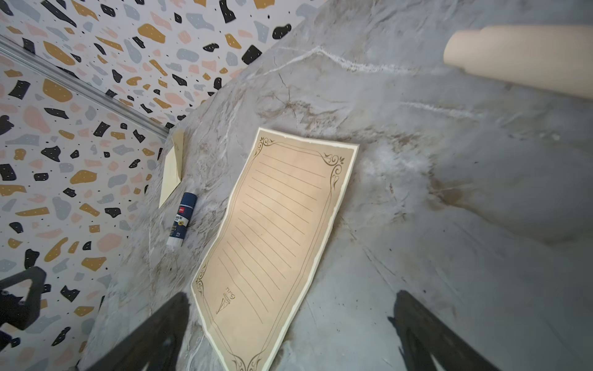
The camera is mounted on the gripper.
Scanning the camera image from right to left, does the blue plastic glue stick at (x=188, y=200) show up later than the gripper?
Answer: yes
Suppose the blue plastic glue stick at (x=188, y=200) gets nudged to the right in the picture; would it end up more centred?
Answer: yes
